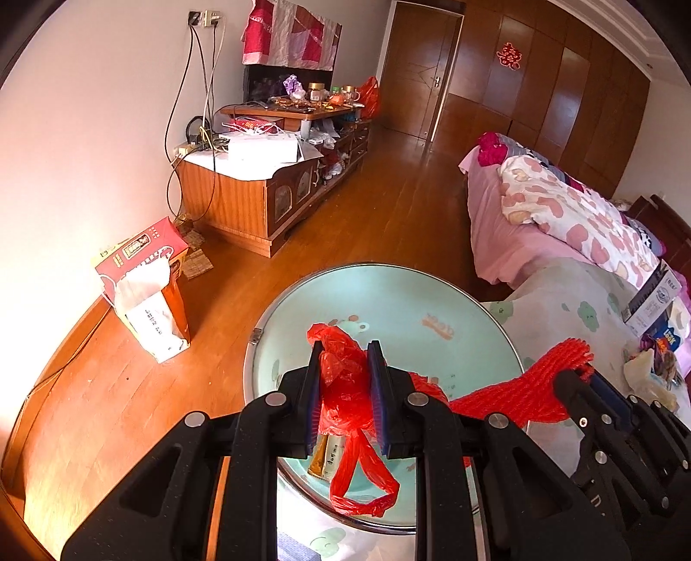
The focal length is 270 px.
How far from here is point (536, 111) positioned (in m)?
2.004

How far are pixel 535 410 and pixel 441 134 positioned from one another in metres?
3.486

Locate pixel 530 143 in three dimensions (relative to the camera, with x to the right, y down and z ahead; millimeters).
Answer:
(2216, -1694, 2302)

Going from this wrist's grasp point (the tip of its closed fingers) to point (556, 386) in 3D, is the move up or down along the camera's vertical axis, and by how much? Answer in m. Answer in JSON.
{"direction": "down", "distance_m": 0.026}

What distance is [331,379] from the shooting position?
0.318 feet

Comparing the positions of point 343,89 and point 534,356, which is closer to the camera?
point 534,356

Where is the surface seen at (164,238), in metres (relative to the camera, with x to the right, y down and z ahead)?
(-0.608, -0.152, 0.734)

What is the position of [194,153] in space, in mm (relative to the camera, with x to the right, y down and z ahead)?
(-603, -519, 848)

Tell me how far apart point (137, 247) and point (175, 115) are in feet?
1.821

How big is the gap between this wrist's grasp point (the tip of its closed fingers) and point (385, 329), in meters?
0.174

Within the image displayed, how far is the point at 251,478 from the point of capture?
0.044 metres

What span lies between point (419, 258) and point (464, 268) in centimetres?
26.0

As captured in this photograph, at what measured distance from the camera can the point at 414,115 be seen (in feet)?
10.212

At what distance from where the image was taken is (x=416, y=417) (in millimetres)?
69

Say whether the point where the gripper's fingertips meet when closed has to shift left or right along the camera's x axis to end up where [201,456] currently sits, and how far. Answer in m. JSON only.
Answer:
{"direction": "left", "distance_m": 0.037}

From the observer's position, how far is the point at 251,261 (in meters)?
1.071

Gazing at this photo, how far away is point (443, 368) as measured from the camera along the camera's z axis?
0.924 feet

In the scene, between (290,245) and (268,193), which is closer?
(268,193)

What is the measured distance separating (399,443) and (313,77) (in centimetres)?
178.5

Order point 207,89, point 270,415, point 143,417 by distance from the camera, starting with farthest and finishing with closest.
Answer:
point 207,89 → point 143,417 → point 270,415

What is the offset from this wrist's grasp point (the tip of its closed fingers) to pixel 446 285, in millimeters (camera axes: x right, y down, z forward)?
(96, -33, 111)

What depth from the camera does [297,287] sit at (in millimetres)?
207

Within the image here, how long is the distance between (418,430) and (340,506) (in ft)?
0.180

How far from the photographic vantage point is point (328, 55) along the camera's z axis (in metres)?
1.238

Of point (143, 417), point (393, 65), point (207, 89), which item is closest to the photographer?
point (143, 417)

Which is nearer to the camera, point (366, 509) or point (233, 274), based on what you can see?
point (366, 509)

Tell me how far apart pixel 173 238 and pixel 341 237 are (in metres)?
0.776
